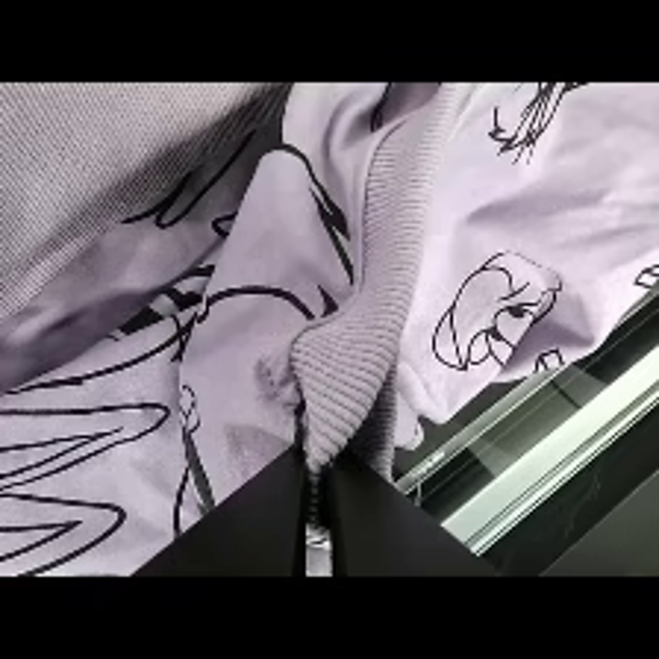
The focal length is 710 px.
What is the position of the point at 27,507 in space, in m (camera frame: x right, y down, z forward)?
(-0.106, 0.063, 0.269)

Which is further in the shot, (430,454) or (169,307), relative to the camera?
(430,454)

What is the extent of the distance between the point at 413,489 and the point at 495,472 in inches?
2.30

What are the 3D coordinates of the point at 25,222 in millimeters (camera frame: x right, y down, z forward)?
(-93, -39, 232)

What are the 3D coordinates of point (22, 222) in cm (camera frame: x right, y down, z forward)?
(-9.4, -3.9, 23.2)

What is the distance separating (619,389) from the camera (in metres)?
0.443

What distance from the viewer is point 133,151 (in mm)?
233

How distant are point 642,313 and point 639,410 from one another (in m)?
0.068

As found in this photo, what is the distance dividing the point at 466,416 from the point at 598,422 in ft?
0.356

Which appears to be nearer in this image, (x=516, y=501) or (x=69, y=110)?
(x=69, y=110)

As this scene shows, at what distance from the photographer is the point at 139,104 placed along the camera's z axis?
226mm

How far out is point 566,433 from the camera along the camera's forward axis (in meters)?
0.434

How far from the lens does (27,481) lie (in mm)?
267

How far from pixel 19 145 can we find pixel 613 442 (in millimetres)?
389

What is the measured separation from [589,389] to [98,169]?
0.326 metres

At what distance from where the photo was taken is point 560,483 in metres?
0.442

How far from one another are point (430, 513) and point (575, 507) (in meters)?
0.096

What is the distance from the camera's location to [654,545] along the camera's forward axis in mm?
427

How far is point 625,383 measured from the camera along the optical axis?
445 mm

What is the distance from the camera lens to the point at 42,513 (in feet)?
0.888
